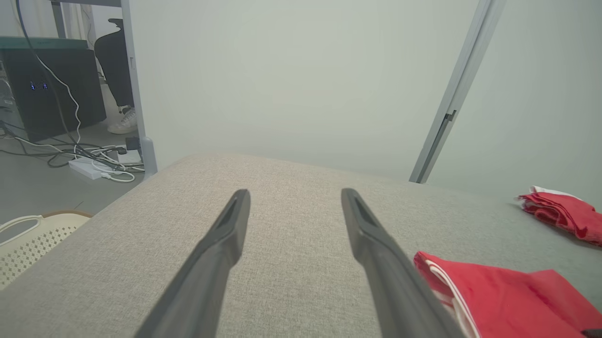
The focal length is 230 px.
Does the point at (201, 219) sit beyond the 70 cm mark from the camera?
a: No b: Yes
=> a
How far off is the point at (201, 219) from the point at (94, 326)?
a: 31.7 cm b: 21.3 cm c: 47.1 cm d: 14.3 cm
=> d
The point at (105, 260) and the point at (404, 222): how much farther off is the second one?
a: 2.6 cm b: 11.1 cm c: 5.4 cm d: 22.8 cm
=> b
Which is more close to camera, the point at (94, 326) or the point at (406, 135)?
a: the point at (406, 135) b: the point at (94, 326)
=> b
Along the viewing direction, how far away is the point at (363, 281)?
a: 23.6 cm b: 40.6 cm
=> a
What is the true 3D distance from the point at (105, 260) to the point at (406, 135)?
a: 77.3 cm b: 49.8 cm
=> a
